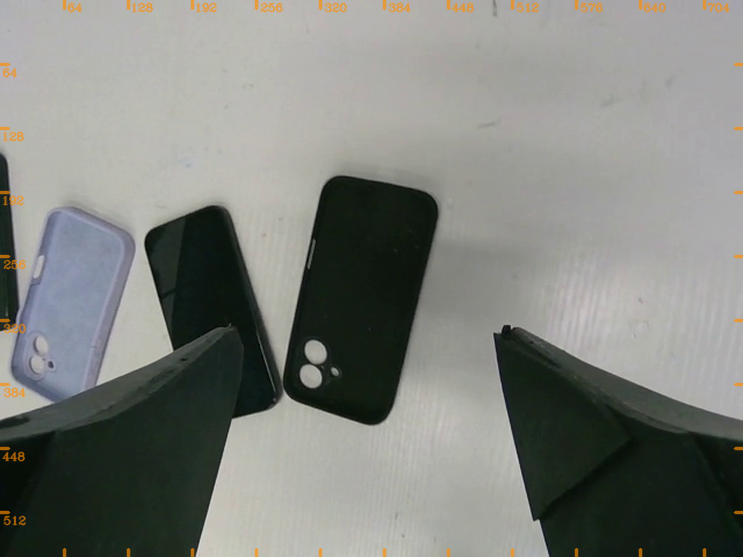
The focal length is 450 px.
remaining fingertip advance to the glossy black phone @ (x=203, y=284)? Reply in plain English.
Something like 0.118 meters.
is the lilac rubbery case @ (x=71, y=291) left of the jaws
yes
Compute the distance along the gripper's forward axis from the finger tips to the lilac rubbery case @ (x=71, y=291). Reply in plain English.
0.136 meters along the approach axis.
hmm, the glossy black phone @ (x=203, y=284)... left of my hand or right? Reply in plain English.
Left, as far as I can tell.
